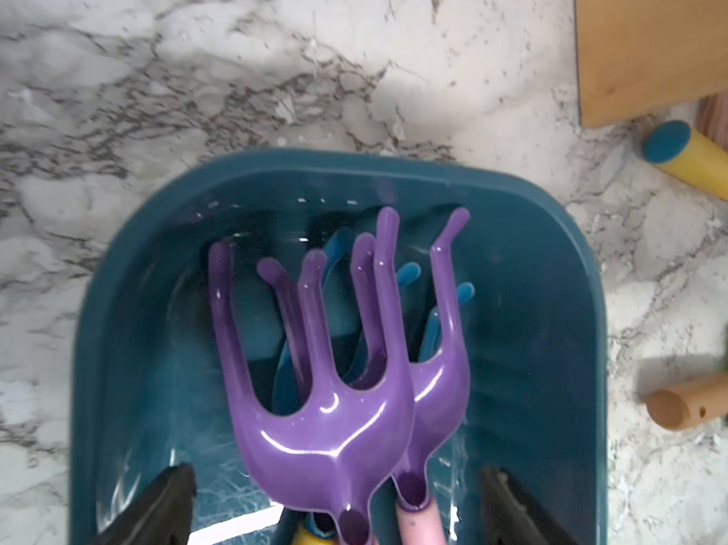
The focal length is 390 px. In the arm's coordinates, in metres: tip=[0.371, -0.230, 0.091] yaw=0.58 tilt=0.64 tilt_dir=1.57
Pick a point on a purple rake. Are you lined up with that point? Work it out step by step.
Purple rake: pixel (326, 429)
Spot straight below the gripper: (293, 436)
Gap right in the image ≈ 0.011 m
Gap up in the image ≈ 0.001 m
Image right, in the arm's axes = (cos(yaw), sin(yaw)) = (cos(0.58), sin(0.58)) = (0.836, 0.548)
Image up, in the arm's axes = (-sin(yaw), cos(yaw)) = (-0.548, 0.836)
Move = gap right × image right + gap up × image up = 0.011 × (0.836, 0.548) + 0.001 × (-0.548, 0.836) = (0.009, 0.007) m
Target = tip + move = (0.371, -0.230) + (0.009, 0.007) = (0.380, -0.223) m
Distance to move = √(0.009² + 0.007²) = 0.011 m
Lined up (within 0.02 m)? 0.011 < 0.02, so yes
